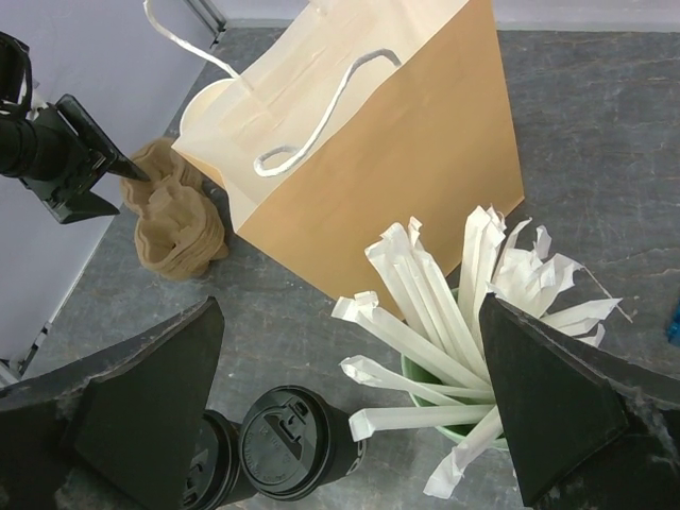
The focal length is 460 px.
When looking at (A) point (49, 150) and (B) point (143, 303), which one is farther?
(B) point (143, 303)

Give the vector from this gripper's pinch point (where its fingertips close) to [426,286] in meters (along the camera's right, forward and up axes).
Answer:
(0.051, 0.138, -0.002)

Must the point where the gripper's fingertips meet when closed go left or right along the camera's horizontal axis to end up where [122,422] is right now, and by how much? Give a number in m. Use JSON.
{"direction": "left", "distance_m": 0.045}

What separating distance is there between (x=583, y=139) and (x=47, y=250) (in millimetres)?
830

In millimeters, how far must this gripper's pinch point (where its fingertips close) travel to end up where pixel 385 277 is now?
142

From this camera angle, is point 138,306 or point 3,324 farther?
point 3,324

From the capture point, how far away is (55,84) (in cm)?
73.5

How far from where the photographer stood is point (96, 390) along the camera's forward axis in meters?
0.080

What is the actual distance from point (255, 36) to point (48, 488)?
0.875 m

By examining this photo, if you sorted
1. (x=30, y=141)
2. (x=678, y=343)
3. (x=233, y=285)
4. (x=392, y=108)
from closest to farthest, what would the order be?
1. (x=392, y=108)
2. (x=678, y=343)
3. (x=30, y=141)
4. (x=233, y=285)

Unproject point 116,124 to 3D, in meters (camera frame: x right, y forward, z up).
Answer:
(-0.399, 0.830, 0.233)

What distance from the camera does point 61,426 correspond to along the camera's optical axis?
0.070 metres

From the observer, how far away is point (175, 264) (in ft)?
1.887

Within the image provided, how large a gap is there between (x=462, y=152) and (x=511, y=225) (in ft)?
0.512

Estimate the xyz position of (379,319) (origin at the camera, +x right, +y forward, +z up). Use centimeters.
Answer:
(2.6, 29.3, -4.1)

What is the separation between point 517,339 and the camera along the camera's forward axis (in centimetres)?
11.5

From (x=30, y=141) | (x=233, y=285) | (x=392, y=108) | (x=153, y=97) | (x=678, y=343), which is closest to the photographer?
(x=392, y=108)

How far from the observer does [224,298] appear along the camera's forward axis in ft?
2.018

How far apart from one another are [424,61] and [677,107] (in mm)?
349

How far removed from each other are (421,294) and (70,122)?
1.434 feet

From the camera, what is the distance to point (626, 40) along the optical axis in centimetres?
51.1

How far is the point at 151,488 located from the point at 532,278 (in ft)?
0.659

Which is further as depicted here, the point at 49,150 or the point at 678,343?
the point at 49,150

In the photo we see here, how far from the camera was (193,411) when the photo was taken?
0.409 feet

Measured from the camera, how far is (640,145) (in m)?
0.460

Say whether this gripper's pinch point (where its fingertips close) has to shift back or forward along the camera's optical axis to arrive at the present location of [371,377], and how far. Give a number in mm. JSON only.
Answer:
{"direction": "forward", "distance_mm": 130}

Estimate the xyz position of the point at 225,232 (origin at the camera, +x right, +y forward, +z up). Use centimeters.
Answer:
(-16.2, 66.1, 3.3)
